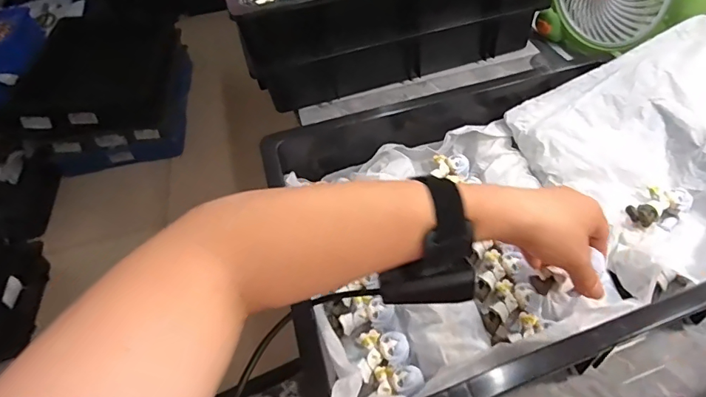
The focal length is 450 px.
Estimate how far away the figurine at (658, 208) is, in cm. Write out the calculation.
Edge pixels: (627, 205), (687, 210)
Actual span ≈ 6.1 cm
Span in the image = sqrt((687 - 627)^2 + (210 - 205)^2) = 60 px
Distance from the camera = focal length * actual span / span in the image = 450 * 6.1 / 60 = 45.8 cm
